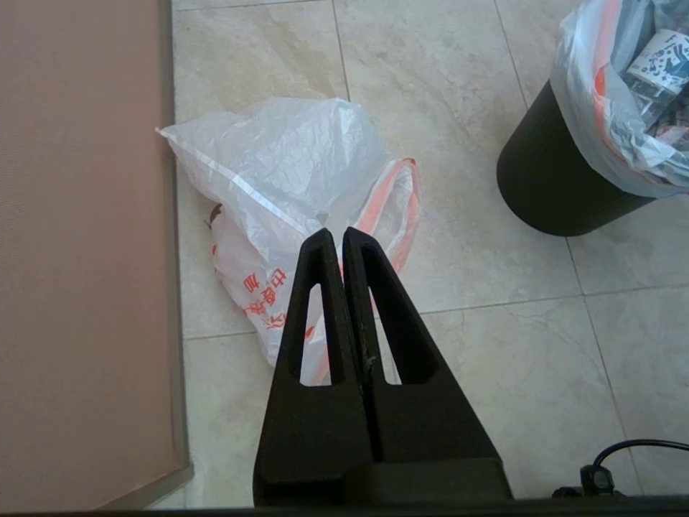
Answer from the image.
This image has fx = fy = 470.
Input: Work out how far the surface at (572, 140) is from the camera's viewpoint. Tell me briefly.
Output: That's 595 mm.
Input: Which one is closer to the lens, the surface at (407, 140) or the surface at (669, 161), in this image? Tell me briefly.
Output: Looks like the surface at (669, 161).
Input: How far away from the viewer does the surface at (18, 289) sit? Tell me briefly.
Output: It's roughly 311 mm from the lens.
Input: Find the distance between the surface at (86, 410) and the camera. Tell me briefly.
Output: I'd estimate 376 mm.
